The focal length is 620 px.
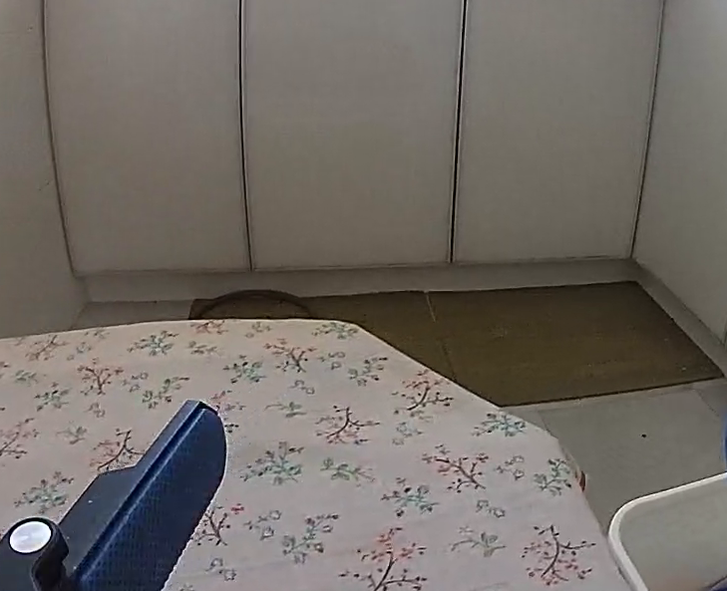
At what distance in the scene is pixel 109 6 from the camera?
3.198ft

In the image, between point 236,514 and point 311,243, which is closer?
point 236,514

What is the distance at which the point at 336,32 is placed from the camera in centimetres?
102.3

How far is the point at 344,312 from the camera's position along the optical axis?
1238 mm

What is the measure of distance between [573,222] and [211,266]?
2.460 ft

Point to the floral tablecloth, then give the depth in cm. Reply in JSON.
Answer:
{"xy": [321, 543], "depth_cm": 41.9}

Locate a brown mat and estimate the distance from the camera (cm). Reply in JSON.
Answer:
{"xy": [560, 344], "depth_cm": 111.7}

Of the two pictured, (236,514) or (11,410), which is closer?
(236,514)

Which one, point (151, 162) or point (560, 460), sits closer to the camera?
point (560, 460)

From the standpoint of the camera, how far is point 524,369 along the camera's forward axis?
3.458 ft

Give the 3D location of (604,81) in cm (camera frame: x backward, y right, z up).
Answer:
(-107.6, 46.1, 41.6)

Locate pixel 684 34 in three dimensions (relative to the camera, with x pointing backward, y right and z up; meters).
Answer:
(-0.950, 0.582, 0.482)

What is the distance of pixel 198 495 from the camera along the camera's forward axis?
10.5 cm

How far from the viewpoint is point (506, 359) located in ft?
3.553

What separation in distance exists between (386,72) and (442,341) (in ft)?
1.658

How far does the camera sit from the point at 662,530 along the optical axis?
17.01 inches

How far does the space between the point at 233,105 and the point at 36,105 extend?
39.6 cm

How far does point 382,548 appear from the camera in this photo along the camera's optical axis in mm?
415

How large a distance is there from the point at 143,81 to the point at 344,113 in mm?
388
